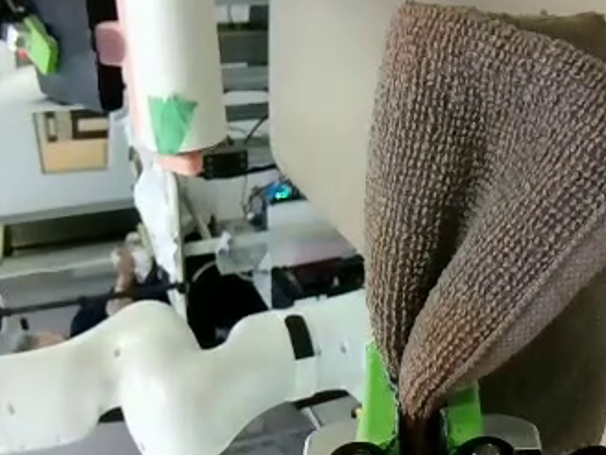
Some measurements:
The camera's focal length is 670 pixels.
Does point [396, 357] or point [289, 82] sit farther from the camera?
Point [289, 82] sits farther back.

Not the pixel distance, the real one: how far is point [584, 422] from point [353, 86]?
Close to 516 mm.

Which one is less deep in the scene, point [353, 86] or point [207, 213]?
Pretty sure it's point [353, 86].

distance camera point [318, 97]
Roughly 715 mm.

